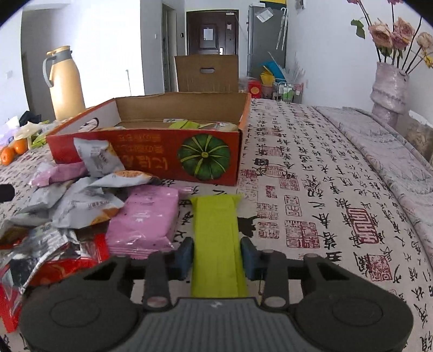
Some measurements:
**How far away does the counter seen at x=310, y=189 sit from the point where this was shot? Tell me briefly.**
The camera is 9.2 inches from the counter seen at x=310, y=189.

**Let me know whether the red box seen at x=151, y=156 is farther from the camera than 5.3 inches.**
yes

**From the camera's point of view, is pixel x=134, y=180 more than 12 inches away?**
no

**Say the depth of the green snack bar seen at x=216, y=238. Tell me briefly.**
Roughly 5.3 inches from the viewpoint.

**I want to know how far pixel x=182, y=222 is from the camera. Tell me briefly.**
Somewhere near 7.6 inches.

